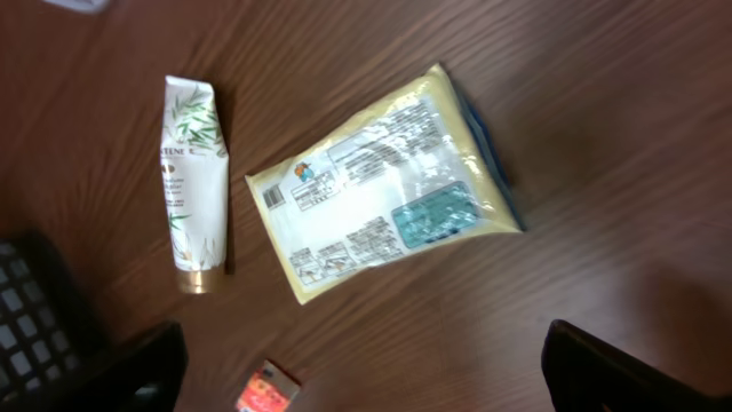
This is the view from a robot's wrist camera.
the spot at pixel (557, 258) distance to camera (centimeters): 29.6
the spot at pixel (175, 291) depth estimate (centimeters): 46.1
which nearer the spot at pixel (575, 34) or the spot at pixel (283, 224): spot at pixel (575, 34)
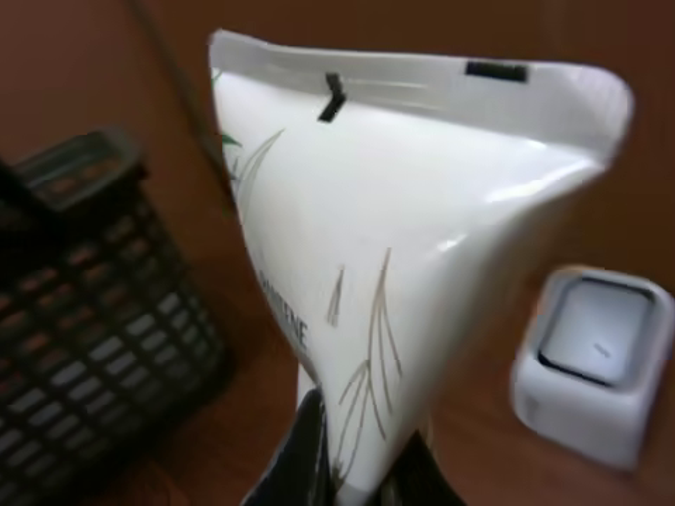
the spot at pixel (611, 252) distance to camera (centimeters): 41.0
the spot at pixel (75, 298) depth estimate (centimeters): 38.5
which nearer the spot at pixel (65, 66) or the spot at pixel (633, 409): spot at pixel (633, 409)
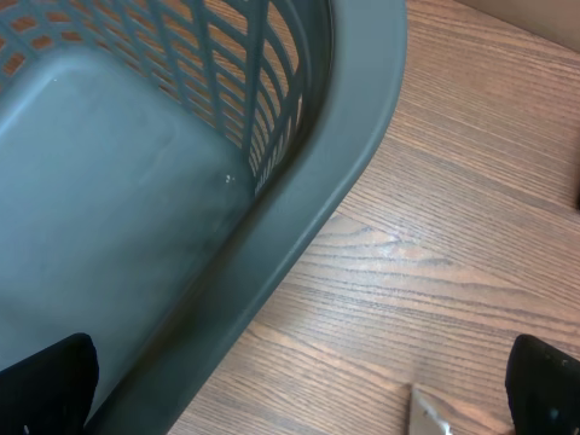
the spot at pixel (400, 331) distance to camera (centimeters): 37.2
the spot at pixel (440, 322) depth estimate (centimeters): 37.5
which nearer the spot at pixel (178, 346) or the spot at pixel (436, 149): spot at pixel (178, 346)
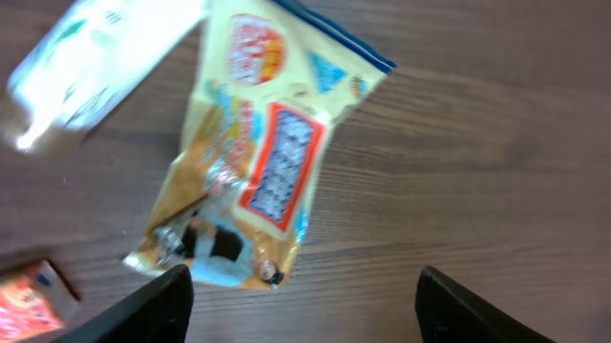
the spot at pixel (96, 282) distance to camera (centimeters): 27.2
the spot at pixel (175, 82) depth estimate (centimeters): 22.8
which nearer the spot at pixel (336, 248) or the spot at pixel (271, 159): spot at pixel (271, 159)
